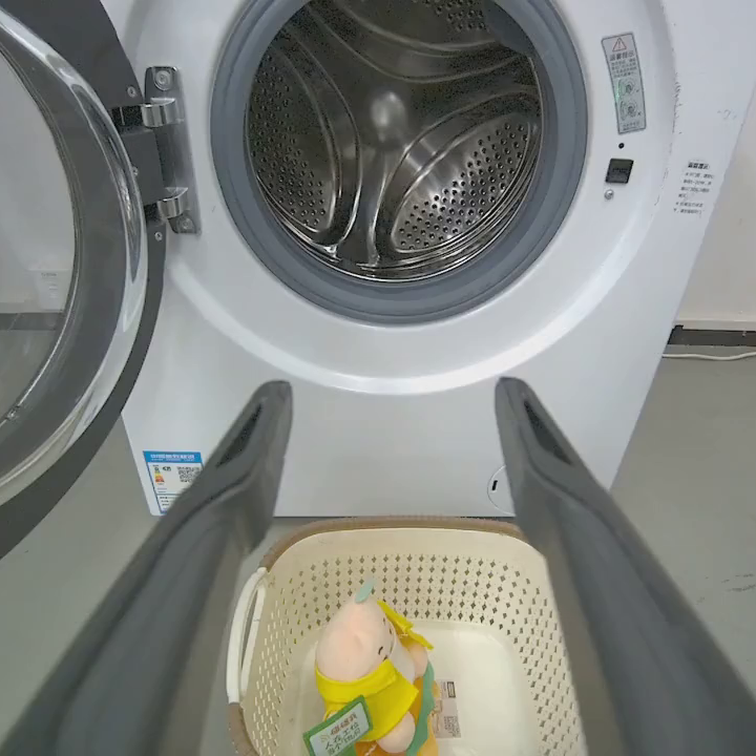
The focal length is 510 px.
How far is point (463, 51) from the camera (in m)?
0.71
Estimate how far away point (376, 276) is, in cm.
56.1
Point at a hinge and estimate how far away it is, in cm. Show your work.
Position in the image: (151, 122)
Endpoints: (145, 75), (162, 220)
Size in pixels = sqrt((162 - 145)^2 + (220 - 75)^2) = 146 px
True size ≈ 11.9 cm
Distance from the camera = focal length * true size / size in pixels = 510 * 11.9 / 146 = 41.6 cm
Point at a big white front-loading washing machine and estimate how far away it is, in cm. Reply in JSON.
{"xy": [365, 201], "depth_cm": 84.2}
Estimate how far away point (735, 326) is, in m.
1.16
